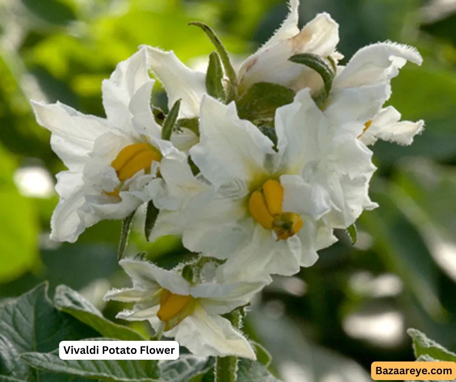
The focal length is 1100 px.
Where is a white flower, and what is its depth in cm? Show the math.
Position in the image: (273, 187)
Edge pixels: (154, 236), (362, 145)
Size in pixels = √((362 − 154)² + (236 − 145)²) = 227 px
Physical size ≈ 3.4 cm
Distance = focal length × physical size / size in pixels = 1100 × 3.4 / 227 = 16.5 cm
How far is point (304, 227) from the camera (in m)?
0.17
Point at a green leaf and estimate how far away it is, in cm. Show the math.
Position in the image: (91, 315)
Edge pixels: (56, 294), (145, 339)
Size in pixels = √((145 − 56)² + (339 − 294)²) = 100 px
Physical size ≈ 1.8 cm
Distance = focal length × physical size / size in pixels = 1100 × 1.8 / 100 = 19.8 cm
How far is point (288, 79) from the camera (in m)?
0.17
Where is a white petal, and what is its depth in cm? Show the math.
Position in the image: (287, 48)
Edge pixels: (238, 86), (337, 29)
Size in pixels = √((337 − 238)² + (86 − 29)²) = 114 px
Physical size ≈ 1.8 cm
Distance = focal length × physical size / size in pixels = 1100 × 1.8 / 114 = 17.4 cm
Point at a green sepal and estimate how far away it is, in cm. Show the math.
Position in the image: (224, 60)
Edge pixels: (203, 23), (236, 96)
Size in pixels = √((236 − 203)² + (96 − 23)²) = 80 px
Physical size ≈ 1.3 cm
Distance = focal length × physical size / size in pixels = 1100 × 1.3 / 80 = 17.9 cm
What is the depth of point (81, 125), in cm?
17.7
